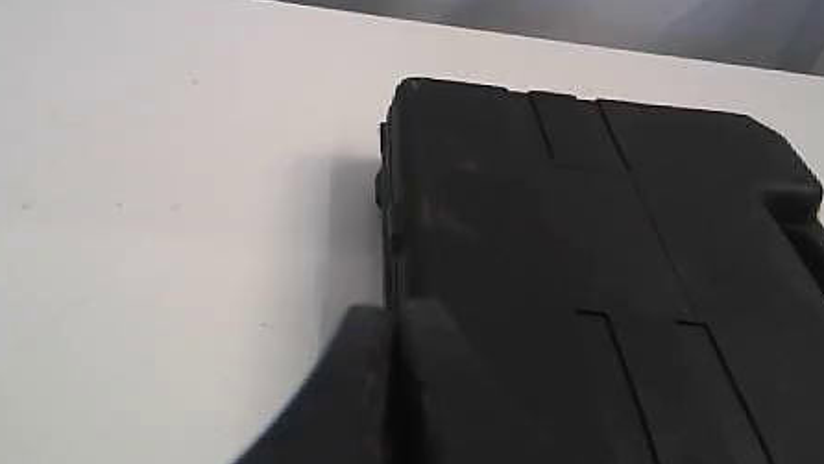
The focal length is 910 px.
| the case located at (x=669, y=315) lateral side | right |
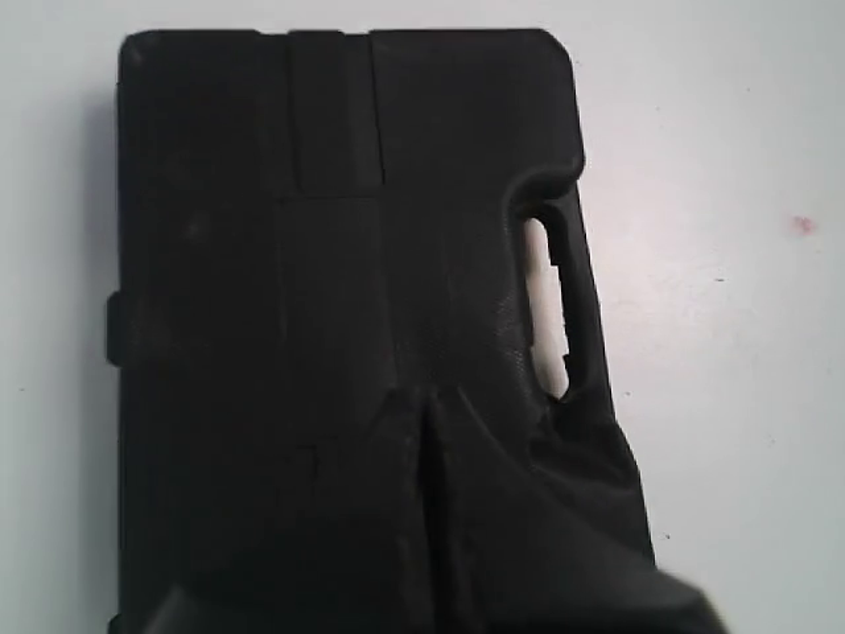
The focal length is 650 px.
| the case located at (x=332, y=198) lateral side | left |
